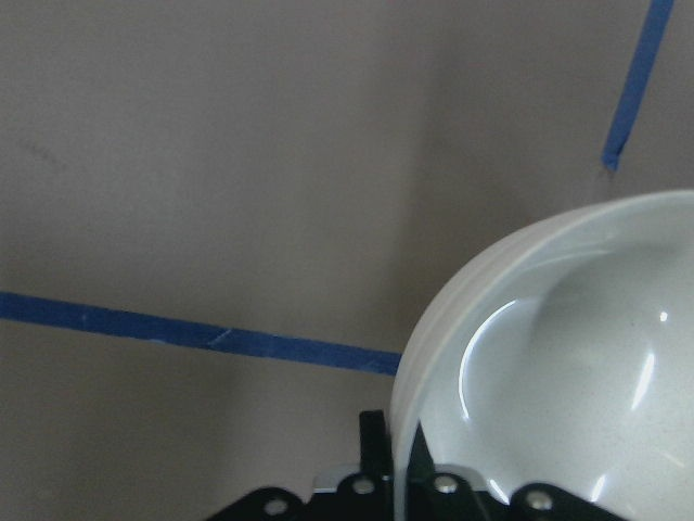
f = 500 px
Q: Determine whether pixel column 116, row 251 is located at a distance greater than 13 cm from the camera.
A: Yes.
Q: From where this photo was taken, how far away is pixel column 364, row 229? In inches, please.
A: I'd say 7.7 in.
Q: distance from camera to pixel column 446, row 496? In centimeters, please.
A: Looks like 10.9 cm.
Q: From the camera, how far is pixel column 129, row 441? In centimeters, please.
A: Estimated at 19.5 cm.
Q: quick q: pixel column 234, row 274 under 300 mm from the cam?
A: Yes.
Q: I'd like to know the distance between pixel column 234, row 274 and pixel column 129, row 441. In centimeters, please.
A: It comes to 7.8 cm.
